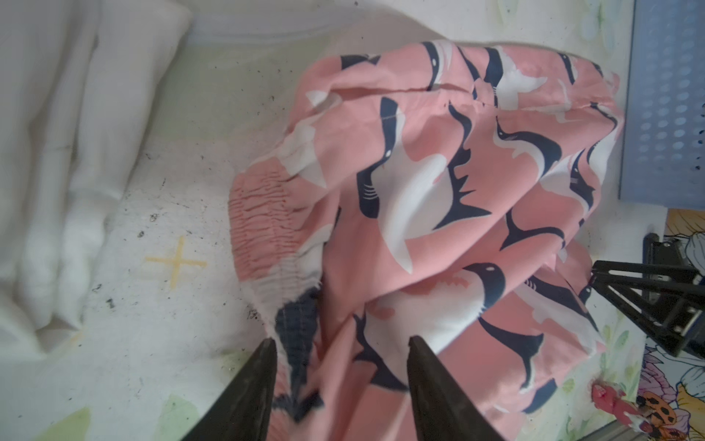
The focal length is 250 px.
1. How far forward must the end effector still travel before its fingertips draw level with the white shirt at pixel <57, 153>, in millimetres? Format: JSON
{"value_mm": 57}
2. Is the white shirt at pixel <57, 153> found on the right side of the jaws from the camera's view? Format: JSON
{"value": false}
